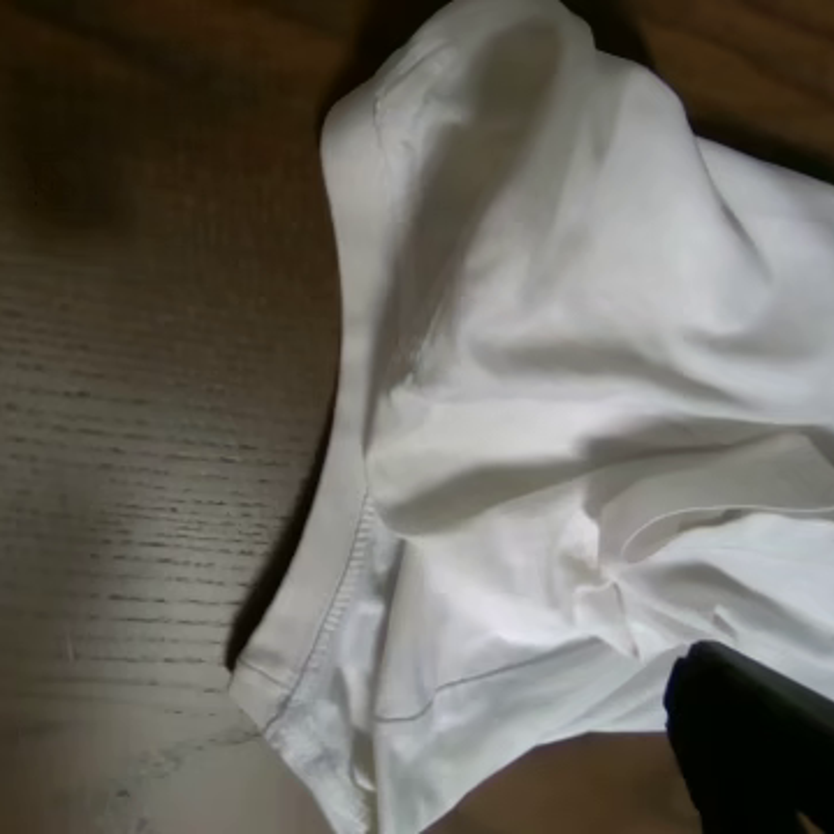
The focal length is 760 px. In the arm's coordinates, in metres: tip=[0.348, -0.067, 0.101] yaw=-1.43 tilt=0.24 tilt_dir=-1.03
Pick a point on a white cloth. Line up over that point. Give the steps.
White cloth: pixel (696, 420)
Spot straight below the gripper: (220, 397)
Gap right in the picture ≈ 0.137 m
Gap up in the picture ≈ -0.011 m
Picture right, in the arm's axes = (cos(yaw), sin(yaw)) = (cos(-1.43), sin(-1.43)) = (0.140, -0.990)
Picture up, in the arm's axes = (-sin(yaw), cos(yaw)) = (0.990, 0.140)
Move = gap right × picture right + gap up × picture up = 0.137 × (0.140, -0.990) + (-0.011) × (0.990, 0.140) = (0.008, -0.137) m
Goal = tip + move = (0.348, -0.067) + (0.008, -0.137) = (0.356, -0.204) m
Length of the move = √(0.008² + (-0.137)²) = 0.137 m
Lined up to begin with (within 0.02 m)? 0.137 ≥ 0.02, so no
